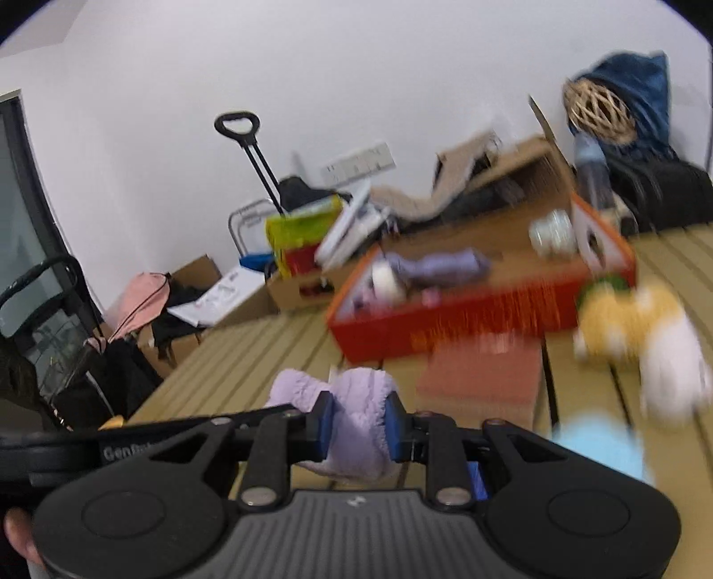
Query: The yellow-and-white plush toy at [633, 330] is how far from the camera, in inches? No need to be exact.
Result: 7
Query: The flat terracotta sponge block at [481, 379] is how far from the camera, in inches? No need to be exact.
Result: 10
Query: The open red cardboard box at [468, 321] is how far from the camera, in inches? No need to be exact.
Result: 12
